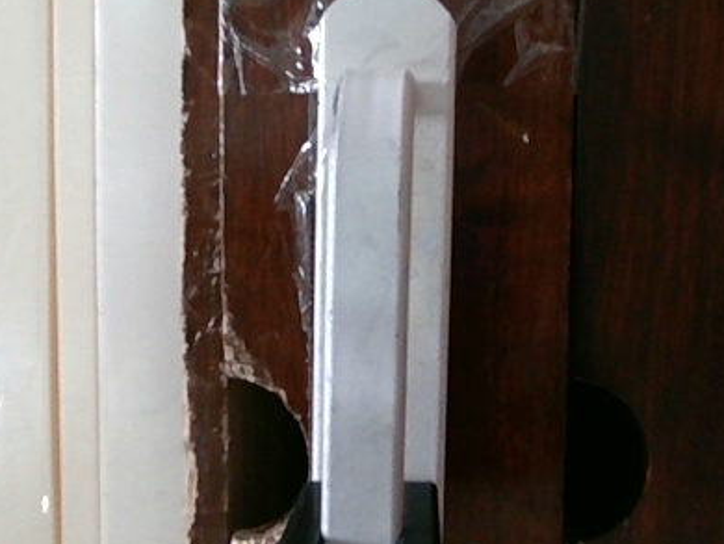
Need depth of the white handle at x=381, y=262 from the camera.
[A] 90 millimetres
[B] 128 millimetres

B

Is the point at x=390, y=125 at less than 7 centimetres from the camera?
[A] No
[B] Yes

A

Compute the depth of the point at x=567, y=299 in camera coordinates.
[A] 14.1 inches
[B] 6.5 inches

B

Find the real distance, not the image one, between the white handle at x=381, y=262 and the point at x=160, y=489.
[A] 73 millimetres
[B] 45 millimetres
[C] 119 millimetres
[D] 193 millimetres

C

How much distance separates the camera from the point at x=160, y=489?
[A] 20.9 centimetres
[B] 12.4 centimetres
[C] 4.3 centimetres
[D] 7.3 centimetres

A

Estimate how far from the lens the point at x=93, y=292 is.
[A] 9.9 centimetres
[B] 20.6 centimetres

B

